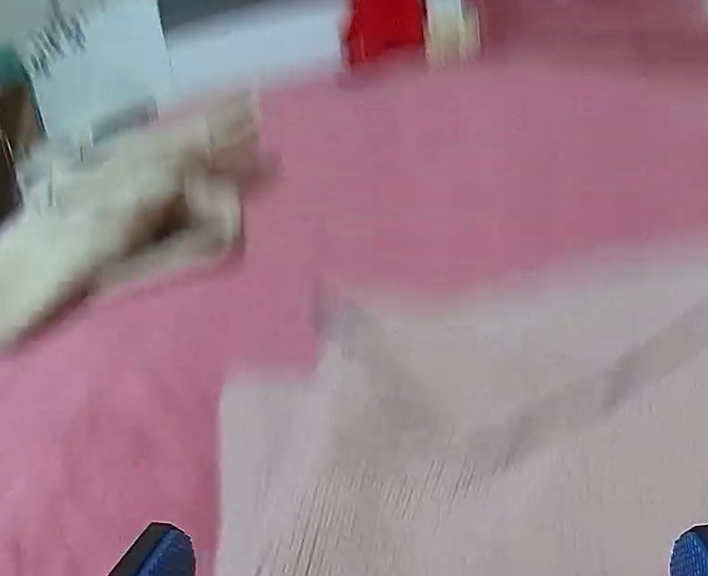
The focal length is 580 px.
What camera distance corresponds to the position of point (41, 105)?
5.553 ft

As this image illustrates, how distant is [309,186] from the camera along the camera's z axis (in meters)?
0.55

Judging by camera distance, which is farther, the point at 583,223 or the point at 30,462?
the point at 583,223

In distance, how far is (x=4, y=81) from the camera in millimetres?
1665

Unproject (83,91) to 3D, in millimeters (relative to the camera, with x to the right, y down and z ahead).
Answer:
(-892, -657, 1663)

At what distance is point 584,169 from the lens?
52.5 cm

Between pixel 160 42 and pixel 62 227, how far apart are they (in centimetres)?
144.5

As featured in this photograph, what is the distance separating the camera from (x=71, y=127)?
1.72 metres

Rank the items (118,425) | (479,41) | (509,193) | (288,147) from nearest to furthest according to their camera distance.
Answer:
(118,425)
(509,193)
(288,147)
(479,41)

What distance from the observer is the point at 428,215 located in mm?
443

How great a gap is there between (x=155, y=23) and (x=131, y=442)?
1.67 m

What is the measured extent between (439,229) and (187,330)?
0.20 metres

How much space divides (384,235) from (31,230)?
26.7 cm

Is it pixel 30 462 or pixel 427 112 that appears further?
pixel 427 112

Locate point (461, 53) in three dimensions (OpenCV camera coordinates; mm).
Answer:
(259, -613, 1391)

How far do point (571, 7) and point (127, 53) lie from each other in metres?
1.30

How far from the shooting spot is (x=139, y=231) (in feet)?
1.32

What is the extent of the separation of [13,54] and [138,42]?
1.699ft

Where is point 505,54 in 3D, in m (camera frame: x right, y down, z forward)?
(0.366, -0.608, 1.359)

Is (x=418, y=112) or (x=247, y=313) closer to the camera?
(x=247, y=313)

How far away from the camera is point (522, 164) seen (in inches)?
21.65

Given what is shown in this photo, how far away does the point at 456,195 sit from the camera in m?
0.48

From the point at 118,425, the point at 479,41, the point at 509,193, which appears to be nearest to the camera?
the point at 118,425
